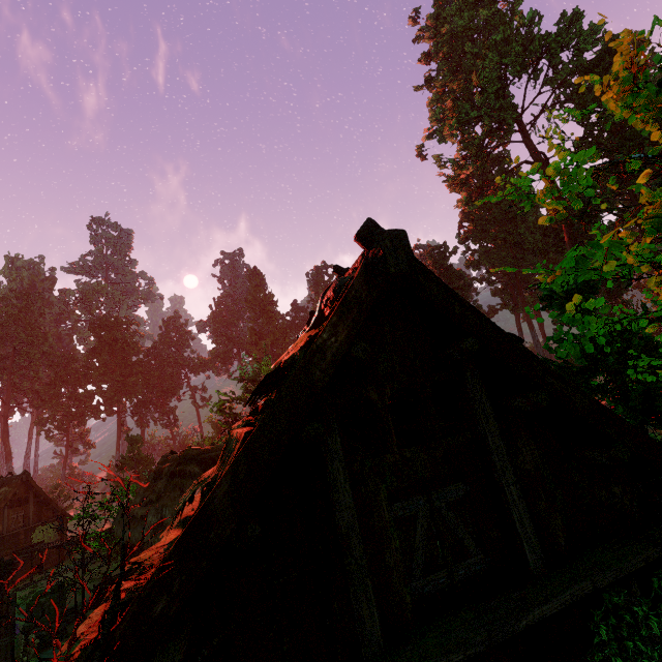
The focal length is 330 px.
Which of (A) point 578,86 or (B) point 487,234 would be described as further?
(B) point 487,234

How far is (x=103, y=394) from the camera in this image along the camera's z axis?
5259 cm

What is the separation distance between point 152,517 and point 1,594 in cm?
707

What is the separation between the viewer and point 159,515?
42.8 feet

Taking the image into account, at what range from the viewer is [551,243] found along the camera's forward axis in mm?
42781

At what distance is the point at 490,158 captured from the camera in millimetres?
47156

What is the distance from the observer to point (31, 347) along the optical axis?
172ft

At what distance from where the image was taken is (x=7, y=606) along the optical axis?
13.3 meters

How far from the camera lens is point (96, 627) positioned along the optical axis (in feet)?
9.89

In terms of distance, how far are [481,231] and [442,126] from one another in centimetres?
1451

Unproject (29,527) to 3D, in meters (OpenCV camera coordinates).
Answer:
(-24.35, 15.83, 26.73)

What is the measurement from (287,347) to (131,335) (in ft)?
91.2

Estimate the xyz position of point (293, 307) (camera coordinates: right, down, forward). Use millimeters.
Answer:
(-7343, -4526, 64375)

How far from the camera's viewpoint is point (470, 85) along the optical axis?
3734 cm

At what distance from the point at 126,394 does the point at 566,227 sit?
6191 centimetres

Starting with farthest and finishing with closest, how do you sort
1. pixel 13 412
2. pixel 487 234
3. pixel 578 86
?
pixel 13 412 → pixel 487 234 → pixel 578 86

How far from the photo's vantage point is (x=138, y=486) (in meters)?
26.8

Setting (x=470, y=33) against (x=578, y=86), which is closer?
(x=578, y=86)

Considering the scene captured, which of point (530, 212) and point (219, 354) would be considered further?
point (219, 354)

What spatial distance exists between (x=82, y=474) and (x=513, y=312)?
82146 millimetres

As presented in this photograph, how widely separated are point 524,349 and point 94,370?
60.3m

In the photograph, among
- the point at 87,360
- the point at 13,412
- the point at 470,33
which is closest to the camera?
the point at 470,33

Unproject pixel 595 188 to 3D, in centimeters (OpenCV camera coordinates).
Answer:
(209, -112, 262)
